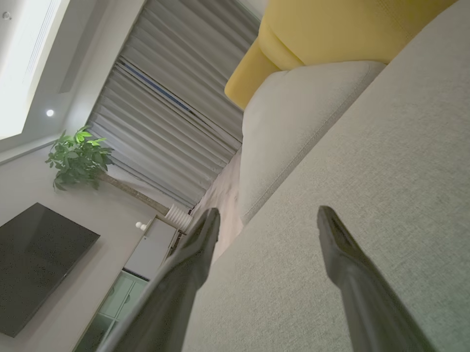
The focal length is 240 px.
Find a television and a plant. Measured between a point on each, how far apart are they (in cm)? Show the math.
Television: at (15, 269), depth ≈ 194.1 cm
Plant: at (77, 156), depth ≈ 285.6 cm
Gap across the image ≈ 110.9 cm
Depth gap = 285.6 − 194.1 = 91.5 cm
Distance = √(gap across the image² + depth gap²) = √(110.9² + 91.5²) = 143.8 cm
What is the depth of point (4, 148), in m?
2.702
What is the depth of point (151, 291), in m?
0.067
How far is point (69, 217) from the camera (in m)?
2.719
